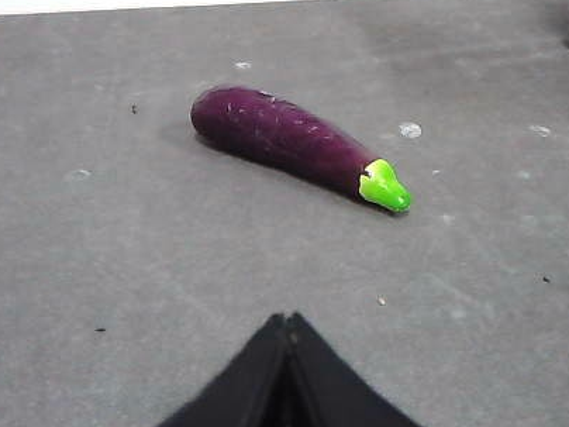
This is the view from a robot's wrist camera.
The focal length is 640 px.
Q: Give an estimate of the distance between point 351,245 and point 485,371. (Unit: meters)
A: About 0.101 meters.
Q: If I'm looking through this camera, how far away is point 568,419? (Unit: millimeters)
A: About 249 millimeters.
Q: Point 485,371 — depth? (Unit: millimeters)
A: About 269 millimeters.
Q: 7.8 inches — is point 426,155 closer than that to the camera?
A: No.
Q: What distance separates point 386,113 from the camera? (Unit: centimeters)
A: About 47.7 centimeters.
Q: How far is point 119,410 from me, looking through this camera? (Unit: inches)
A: About 10.1 inches.
